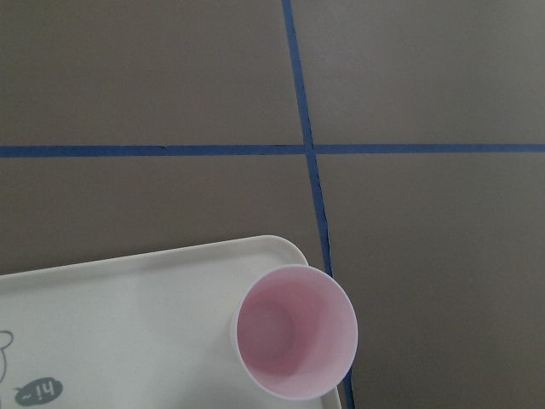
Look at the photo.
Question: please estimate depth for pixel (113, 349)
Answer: ~11.1 inches

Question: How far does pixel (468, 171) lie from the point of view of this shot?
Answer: ~16.4 inches

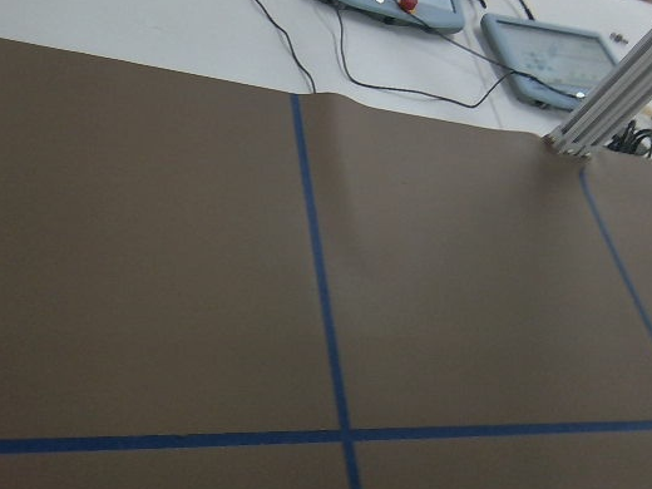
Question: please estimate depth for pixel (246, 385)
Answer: ~18.7 inches

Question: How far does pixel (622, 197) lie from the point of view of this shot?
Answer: ~31.4 inches

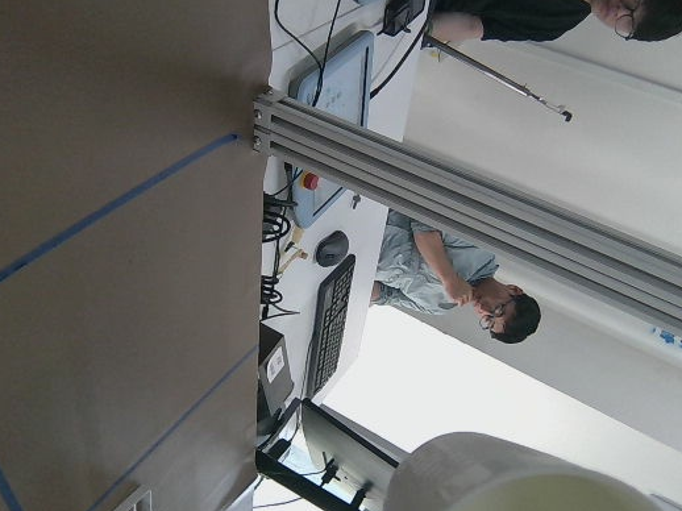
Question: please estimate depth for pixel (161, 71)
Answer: ~20.7 inches

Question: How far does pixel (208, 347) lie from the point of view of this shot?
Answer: ~31.9 inches

